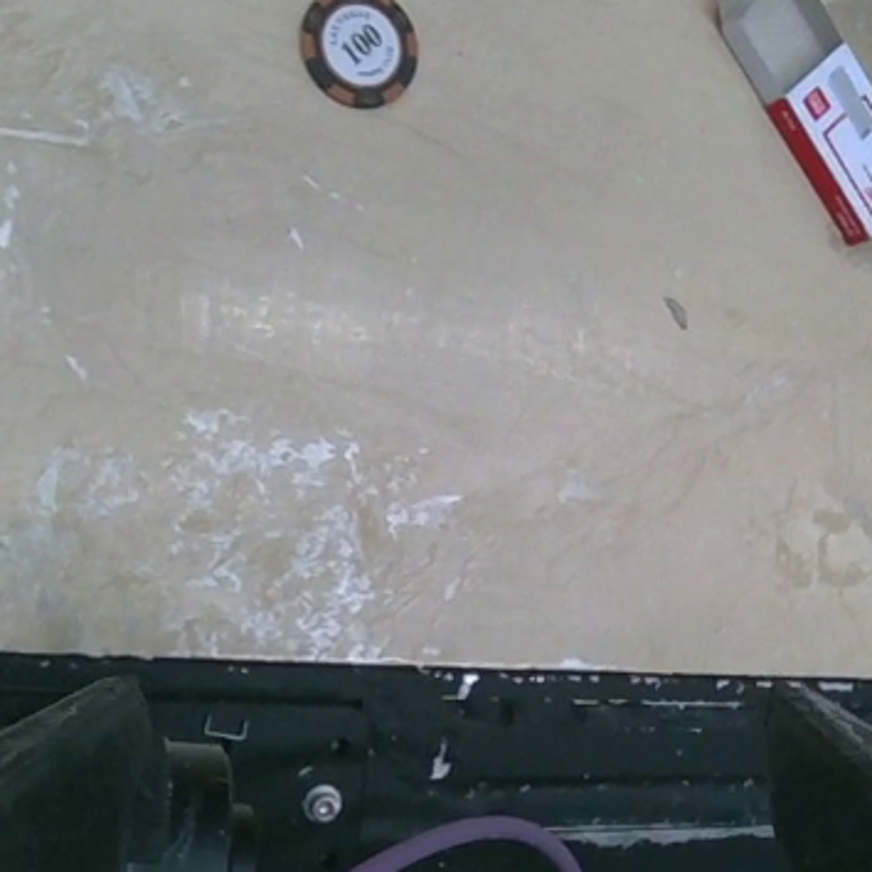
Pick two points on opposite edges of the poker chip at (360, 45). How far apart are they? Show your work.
Actual span ~ 3.9 cm
Opposite edges: (301, 45), (417, 45)
Span in pixels = 417 - 301 = 116 px
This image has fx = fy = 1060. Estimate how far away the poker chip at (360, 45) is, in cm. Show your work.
Depth = focal length * actual span / span in pixels = 1060 * 3.9 / 116 = 35.6 cm
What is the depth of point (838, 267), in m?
0.434
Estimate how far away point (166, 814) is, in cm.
22.5
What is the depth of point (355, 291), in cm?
36.2
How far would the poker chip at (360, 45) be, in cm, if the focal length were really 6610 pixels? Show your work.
Depth = focal length * actual span / span in pixels = 6610 * 3.9 / 116 = 222.2 cm
